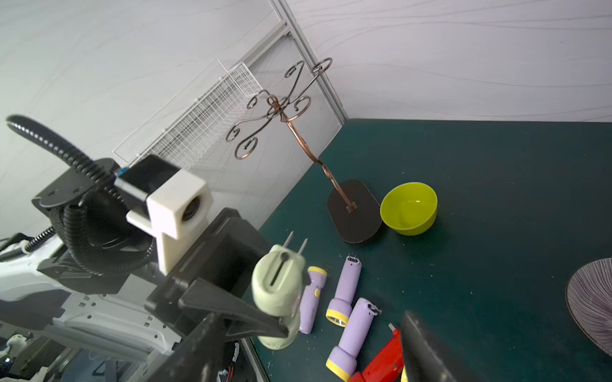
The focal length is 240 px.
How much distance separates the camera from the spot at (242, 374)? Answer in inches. ~19.8 inches
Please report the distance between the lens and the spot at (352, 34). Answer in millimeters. ~682 millimeters
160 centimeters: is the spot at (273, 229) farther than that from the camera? No
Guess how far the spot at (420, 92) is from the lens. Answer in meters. ~0.661 meters
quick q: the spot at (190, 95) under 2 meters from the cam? Yes
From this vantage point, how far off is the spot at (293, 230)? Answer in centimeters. ~72.1 centimeters
